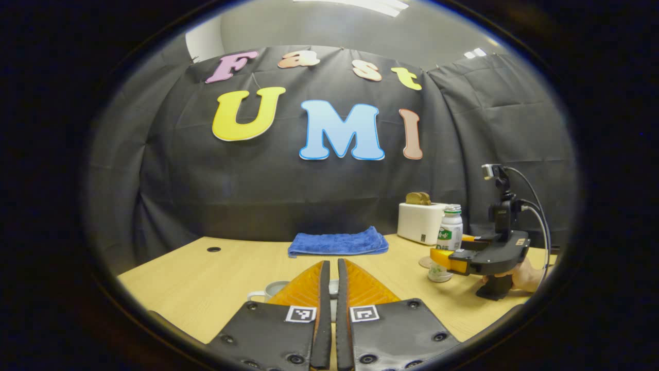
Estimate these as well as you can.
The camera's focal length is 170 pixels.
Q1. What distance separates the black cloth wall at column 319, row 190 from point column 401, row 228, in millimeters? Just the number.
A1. 424

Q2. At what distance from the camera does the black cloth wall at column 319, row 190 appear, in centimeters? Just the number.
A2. 68.5

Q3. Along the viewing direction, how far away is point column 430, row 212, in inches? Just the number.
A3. 20.6

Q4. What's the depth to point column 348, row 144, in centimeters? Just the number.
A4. 71.4

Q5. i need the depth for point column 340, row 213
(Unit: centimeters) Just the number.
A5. 70.7

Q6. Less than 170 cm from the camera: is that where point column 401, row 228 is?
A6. Yes

